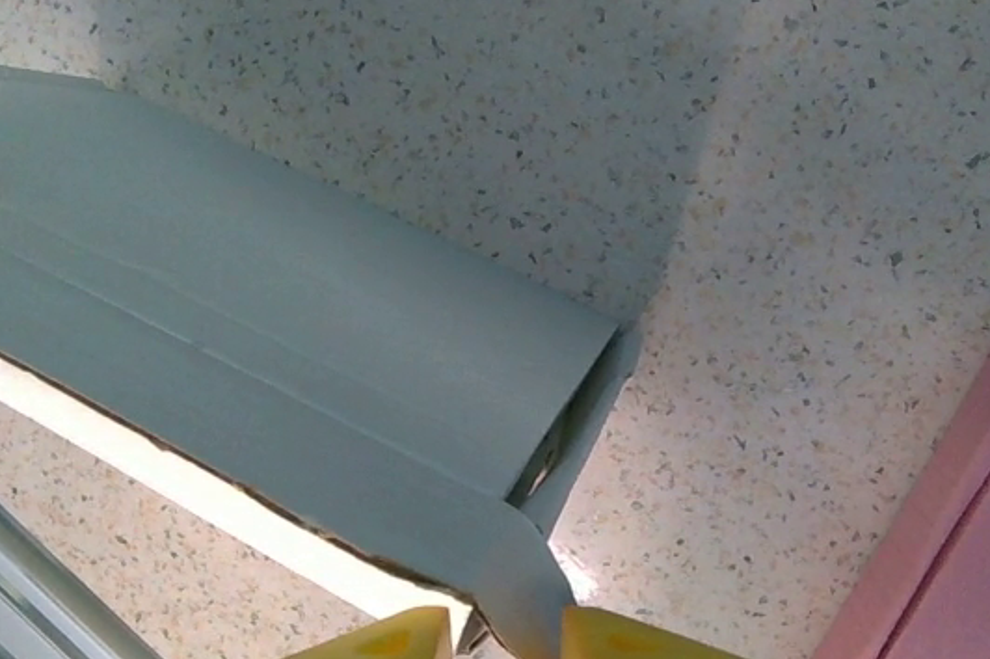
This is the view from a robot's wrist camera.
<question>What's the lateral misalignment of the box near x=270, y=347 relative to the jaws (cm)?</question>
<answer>left: 4.1 cm</answer>
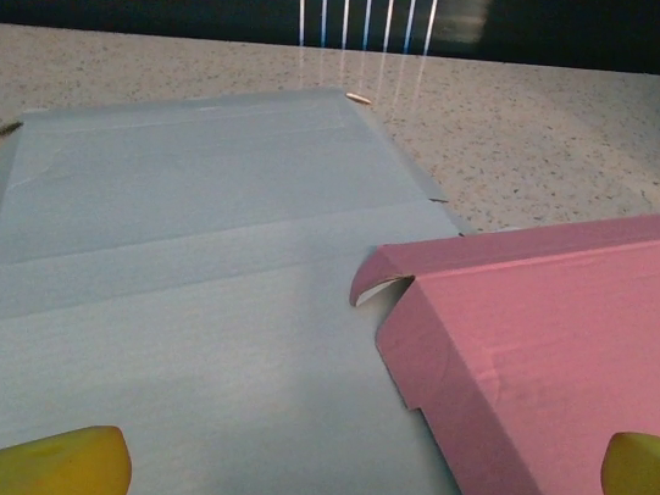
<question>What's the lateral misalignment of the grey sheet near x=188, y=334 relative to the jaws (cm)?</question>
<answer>left: 6.4 cm</answer>
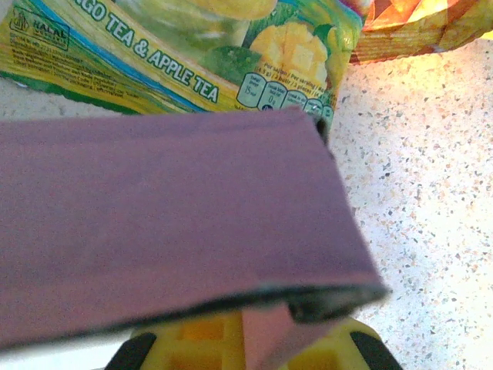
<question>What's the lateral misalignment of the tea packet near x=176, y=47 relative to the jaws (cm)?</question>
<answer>left: 2.8 cm</answer>
